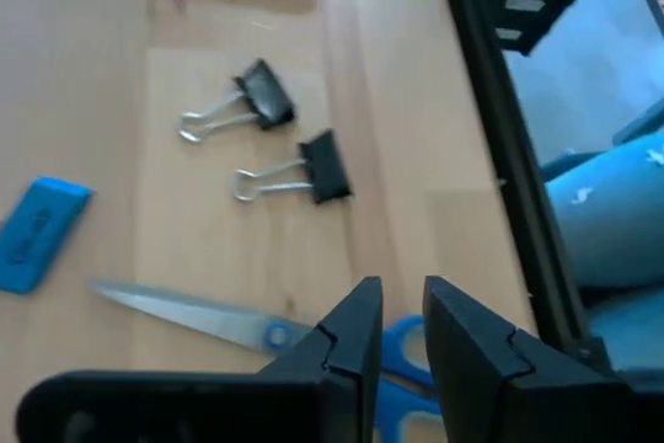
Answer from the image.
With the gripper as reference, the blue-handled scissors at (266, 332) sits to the left.
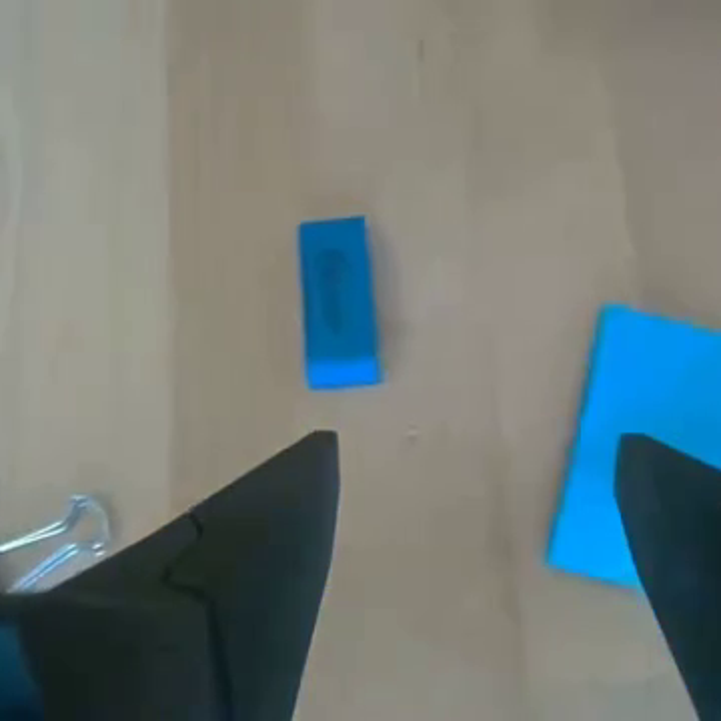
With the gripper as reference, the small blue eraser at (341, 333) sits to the left.
